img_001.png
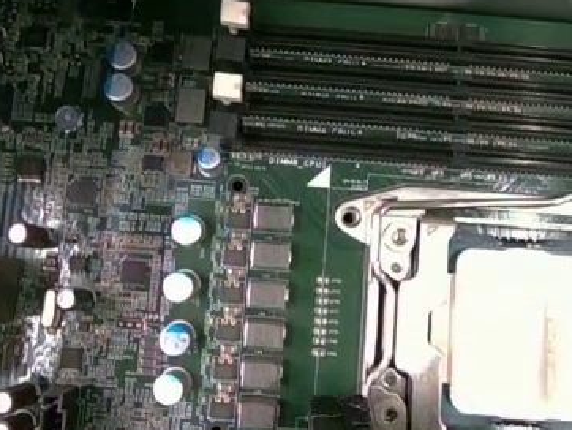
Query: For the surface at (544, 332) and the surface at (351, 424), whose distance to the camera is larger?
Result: The surface at (544, 332).
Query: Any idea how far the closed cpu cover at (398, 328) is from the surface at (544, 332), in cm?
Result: 3.8 centimeters.
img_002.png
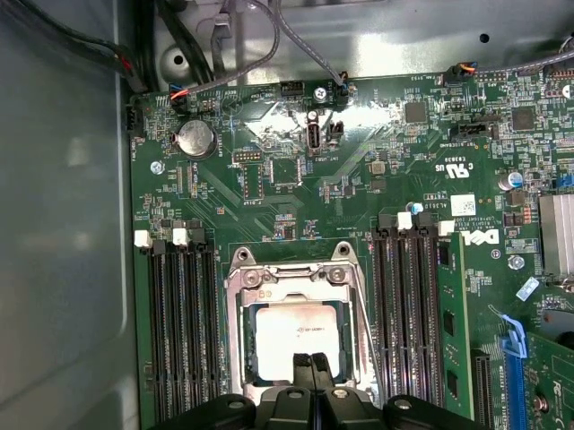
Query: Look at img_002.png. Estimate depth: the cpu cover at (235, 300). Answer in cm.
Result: 19.5 centimeters.
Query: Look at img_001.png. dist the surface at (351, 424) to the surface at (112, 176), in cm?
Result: 9.3 centimeters.
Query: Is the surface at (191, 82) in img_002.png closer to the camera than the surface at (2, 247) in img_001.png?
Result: No.
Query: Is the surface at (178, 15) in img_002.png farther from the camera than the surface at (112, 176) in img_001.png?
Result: Yes.
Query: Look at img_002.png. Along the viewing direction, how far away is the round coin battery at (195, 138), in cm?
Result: 19.5 centimeters.
